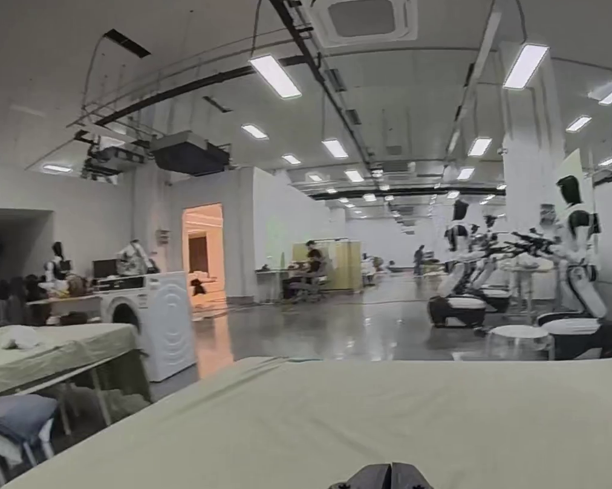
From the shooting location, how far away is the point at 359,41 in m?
3.459

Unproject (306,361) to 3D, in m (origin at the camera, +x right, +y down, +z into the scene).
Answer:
(-0.005, 0.433, 1.233)

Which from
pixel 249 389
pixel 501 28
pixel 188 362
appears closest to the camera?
pixel 249 389

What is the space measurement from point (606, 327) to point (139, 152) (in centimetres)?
861.0

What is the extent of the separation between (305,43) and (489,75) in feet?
14.640

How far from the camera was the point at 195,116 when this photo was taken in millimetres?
8471

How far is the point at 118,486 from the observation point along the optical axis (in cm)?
46.4

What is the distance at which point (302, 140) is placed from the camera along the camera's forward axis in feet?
30.622

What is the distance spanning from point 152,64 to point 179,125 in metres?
1.995

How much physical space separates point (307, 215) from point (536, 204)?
5484mm

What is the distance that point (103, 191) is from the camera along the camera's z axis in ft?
23.638

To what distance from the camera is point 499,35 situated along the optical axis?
5302 millimetres

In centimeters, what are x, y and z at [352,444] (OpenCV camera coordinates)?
(7.7, 38.3, 58.0)

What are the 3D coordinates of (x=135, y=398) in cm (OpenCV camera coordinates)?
(-114.8, 90.2, 192.0)

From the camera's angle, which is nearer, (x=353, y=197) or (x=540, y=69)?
(x=540, y=69)

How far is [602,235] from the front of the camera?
319.8 cm

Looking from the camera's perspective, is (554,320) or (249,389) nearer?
(249,389)

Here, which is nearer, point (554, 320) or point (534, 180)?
point (554, 320)

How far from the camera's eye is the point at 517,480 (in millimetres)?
369

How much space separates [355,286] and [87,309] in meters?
6.236

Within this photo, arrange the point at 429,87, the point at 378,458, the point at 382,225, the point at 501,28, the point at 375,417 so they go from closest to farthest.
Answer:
the point at 378,458, the point at 375,417, the point at 501,28, the point at 429,87, the point at 382,225

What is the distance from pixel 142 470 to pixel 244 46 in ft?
23.340

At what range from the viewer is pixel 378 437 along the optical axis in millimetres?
598
